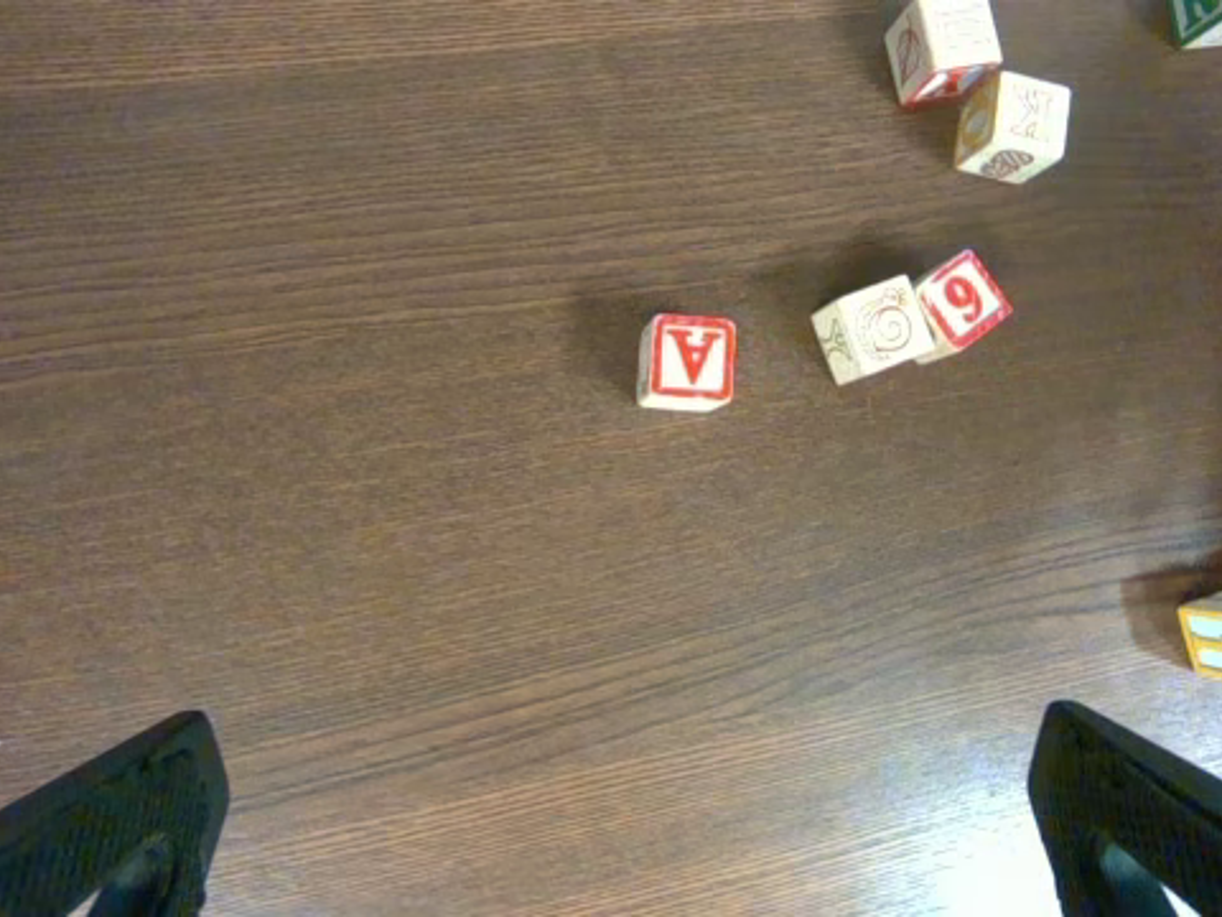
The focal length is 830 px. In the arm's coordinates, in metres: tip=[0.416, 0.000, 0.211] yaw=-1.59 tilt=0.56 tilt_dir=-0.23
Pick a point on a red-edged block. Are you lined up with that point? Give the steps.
Red-edged block: at (691, 342)
Spot straight below the gripper: (553, 602)
Gap right in the picture ≈ 0.045 m
Gap up in the picture ≈ 0.094 m
Picture right, in the arm's axes = (cos(yaw), sin(yaw)) = (cos(-1.59), sin(-1.59)) = (-0.019, -1.000)
Picture up, in the arm's axes = (-sin(yaw), cos(yaw)) = (1.000, -0.019)
Move = gap right * picture right + gap up * picture up = 0.045 * (-0.019, -1.000) + 0.094 * (1.000, -0.019) = (0.093, -0.047) m
Goal = tip + move = (0.416, 0.000) + (0.093, -0.047) = (0.509, -0.047) m
Length of the move = sqrt(0.093^2 + (-0.047)^2) = 0.104 m
Lined up (within 0.02 m)? 0.104 >= 0.02, so no
